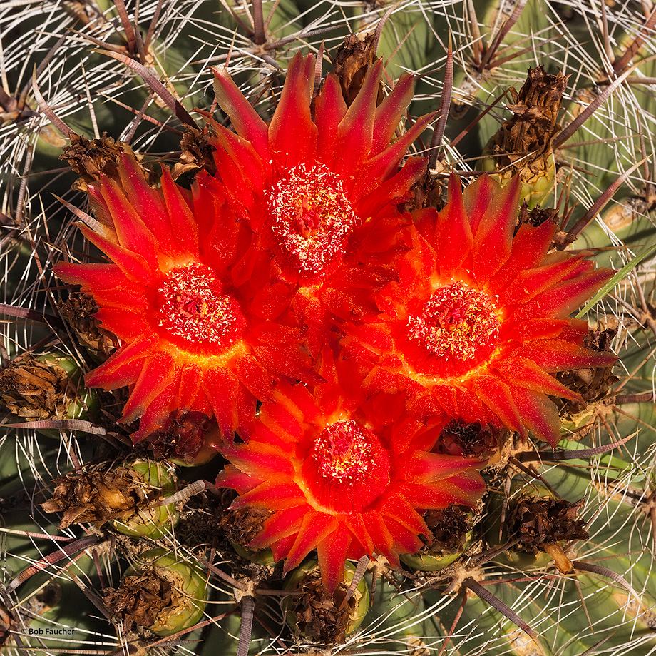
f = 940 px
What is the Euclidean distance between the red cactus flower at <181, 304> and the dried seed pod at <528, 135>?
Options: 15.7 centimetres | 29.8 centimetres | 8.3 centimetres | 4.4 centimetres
8.3 centimetres
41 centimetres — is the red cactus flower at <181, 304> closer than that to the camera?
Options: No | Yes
Yes
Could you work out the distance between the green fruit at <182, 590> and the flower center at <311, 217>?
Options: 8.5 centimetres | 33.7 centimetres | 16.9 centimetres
8.5 centimetres
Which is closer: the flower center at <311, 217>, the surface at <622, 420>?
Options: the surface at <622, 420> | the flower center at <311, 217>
the flower center at <311, 217>
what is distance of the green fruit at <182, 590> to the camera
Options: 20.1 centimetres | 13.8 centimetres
20.1 centimetres
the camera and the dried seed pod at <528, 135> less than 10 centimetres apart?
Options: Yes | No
No
